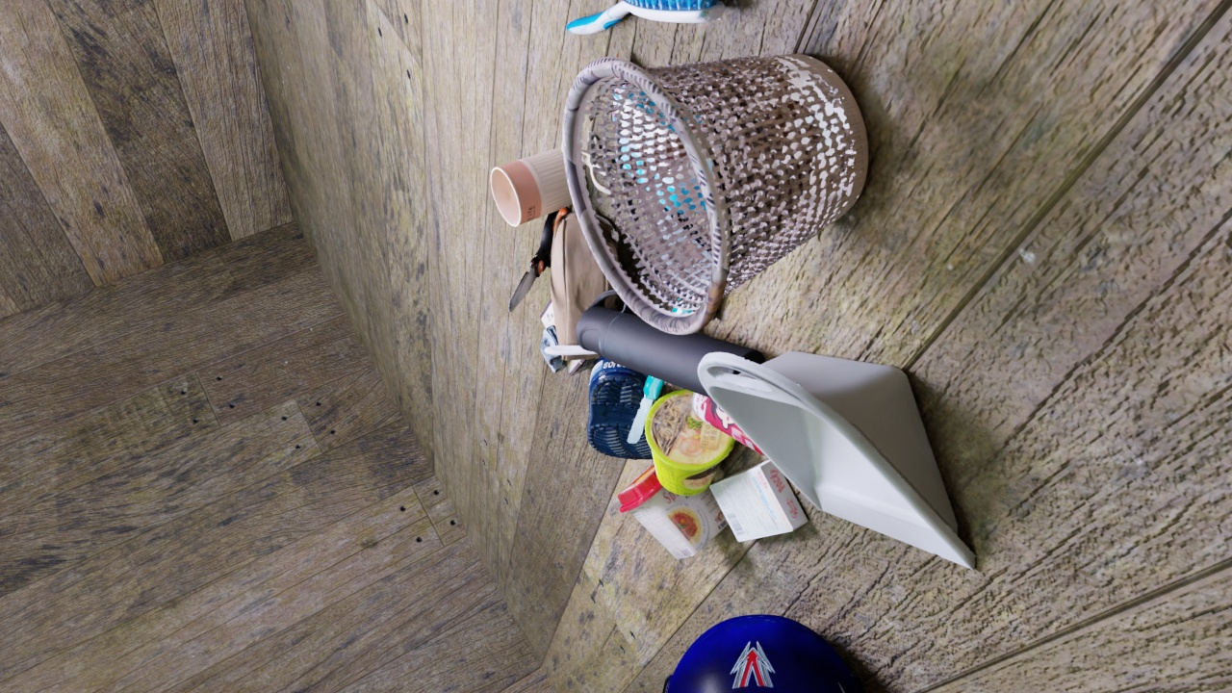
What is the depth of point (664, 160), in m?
0.891
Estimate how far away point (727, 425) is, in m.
0.998
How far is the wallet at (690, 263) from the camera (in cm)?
102.5
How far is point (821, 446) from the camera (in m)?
0.779
